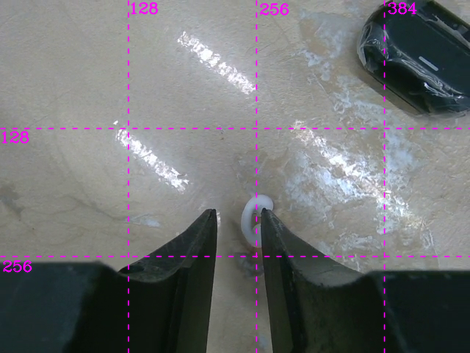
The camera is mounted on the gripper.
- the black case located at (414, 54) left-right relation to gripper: right
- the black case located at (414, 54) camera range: 127 mm
